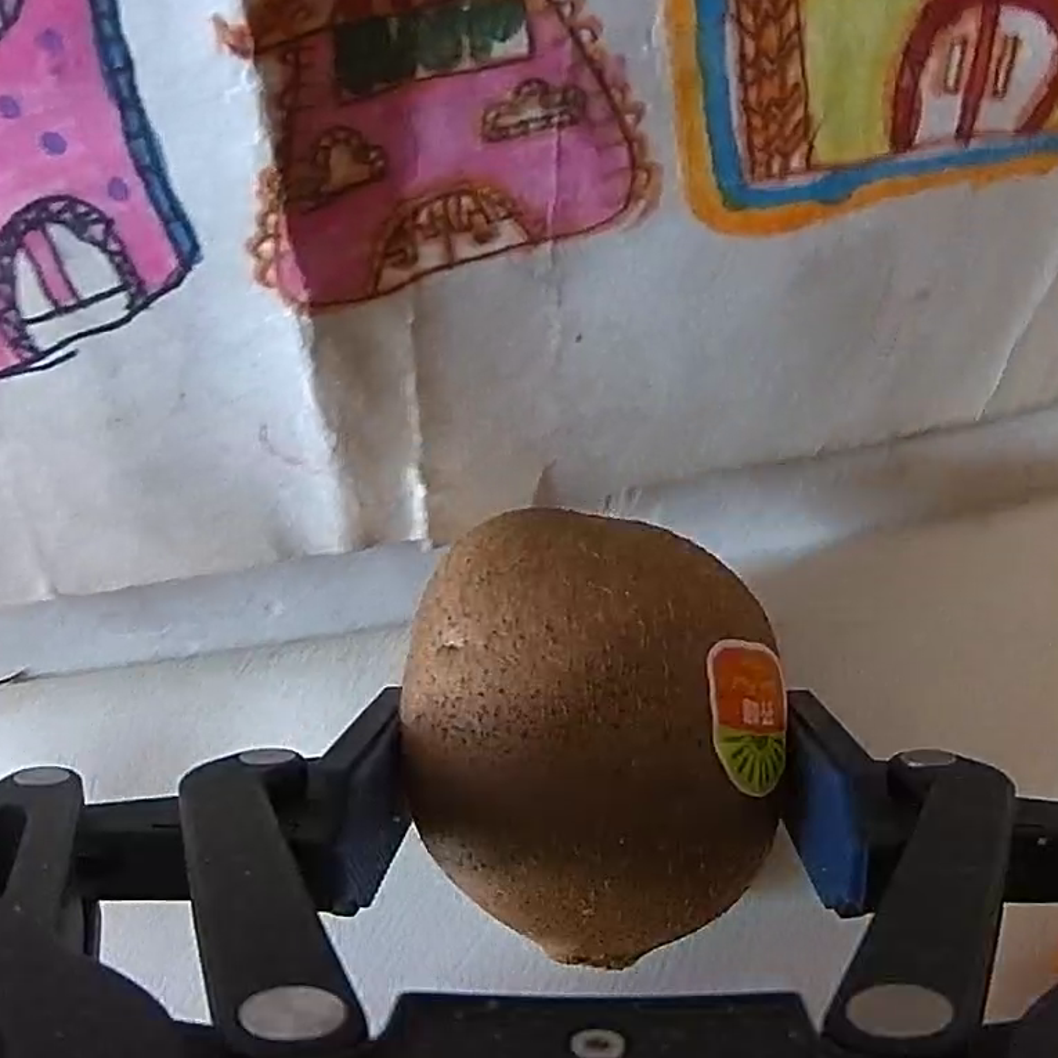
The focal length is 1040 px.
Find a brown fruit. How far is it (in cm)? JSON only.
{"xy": [567, 783], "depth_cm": 11.3}
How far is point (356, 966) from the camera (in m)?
0.149
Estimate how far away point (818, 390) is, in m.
0.162
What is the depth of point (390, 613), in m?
0.183
